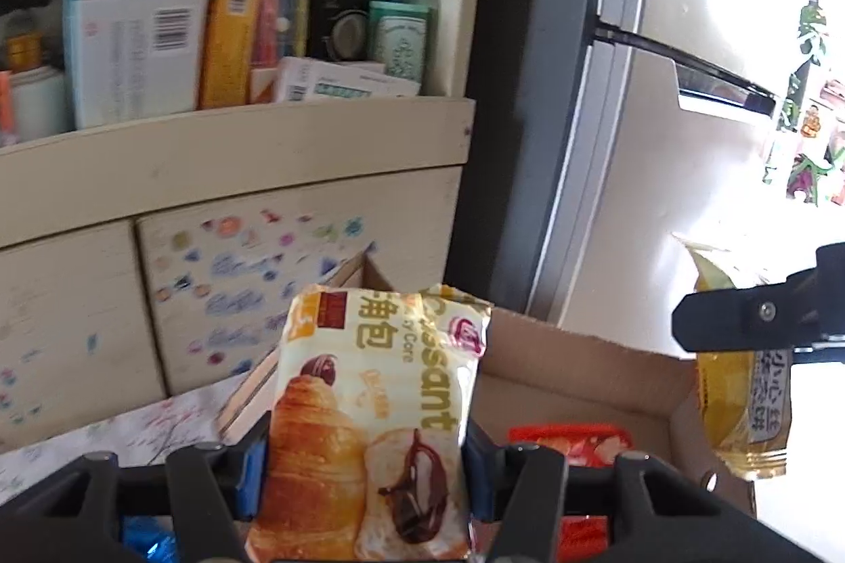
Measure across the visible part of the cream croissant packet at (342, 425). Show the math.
Actual size ≈ 4.8 cm
Endpoints: (271, 419), (463, 436)
Apparent size = sqrt((463 - 271)^2 + (436 - 419)^2) = 193 px
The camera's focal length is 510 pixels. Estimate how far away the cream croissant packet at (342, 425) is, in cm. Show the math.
Depth = focal length * actual size / apparent size = 510 * 4.8 / 193 = 12.7 cm
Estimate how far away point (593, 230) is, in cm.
39.4
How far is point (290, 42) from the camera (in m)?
0.35
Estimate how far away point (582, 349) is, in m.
0.35
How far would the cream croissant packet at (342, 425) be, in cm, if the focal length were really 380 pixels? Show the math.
Depth = focal length * actual size / apparent size = 380 * 4.8 / 193 = 9.5 cm
